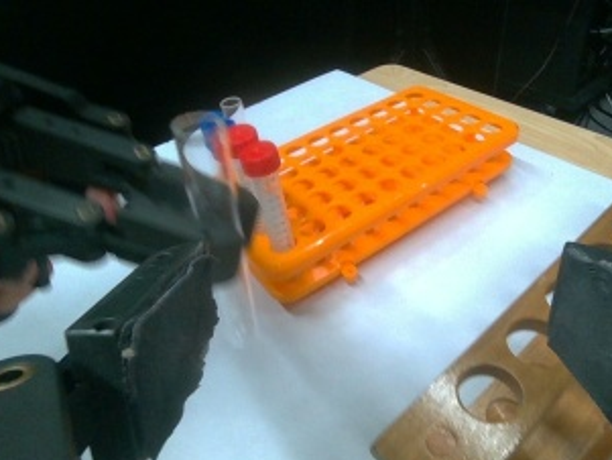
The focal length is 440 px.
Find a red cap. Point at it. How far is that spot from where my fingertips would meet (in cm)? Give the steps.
Where the fingertips would meet: at (371, 269), depth ≈ 11.2 cm
Red cap: at (261, 157), depth ≈ 22.8 cm
Ahead = object depth - fingertip depth = 22.8 - 11.2 = 11.6 cm
Right of the fingertips ≈ -4.8 cm
Down from the fingertips ≈ -5.1 cm
Total distance = √(ahead² + right² + down²) = √(11.6² + (-4.8)² + (-5.1)²) = 13.6 cm
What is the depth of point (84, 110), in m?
0.17
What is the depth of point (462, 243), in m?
0.34
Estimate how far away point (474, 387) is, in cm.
25.0
